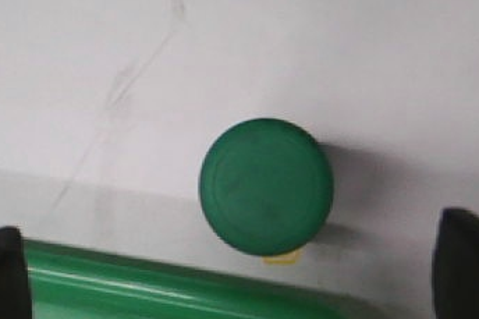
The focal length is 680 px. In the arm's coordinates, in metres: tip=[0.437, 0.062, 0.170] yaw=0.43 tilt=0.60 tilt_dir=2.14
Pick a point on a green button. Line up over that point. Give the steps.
Green button: at (266, 179)
Going straight down, the gripper lands at: (265, 260)
Offset right in the picture ≈ 0.001 m
Offset up in the picture ≈ 0.022 m
Picture right, in the arm's axes = (cos(yaw), sin(yaw)) = (cos(0.43), sin(0.43)) = (0.909, 0.417)
Picture up, in the arm's axes = (-sin(yaw), cos(yaw)) = (-0.417, 0.909)
Move = offset right × picture right + offset up × picture up = 0.001 × (0.909, 0.417) + 0.022 × (-0.417, 0.909) = (-0.008, 0.020) m
New position = tip + move = (0.437, 0.062) + (-0.008, 0.020) = (0.429, 0.082) m
Length of the move = √((-0.008)² + 0.020²) = 0.022 m
Lined up before moving (within 0.02 m)? 0.022 ≥ 0.02, so no
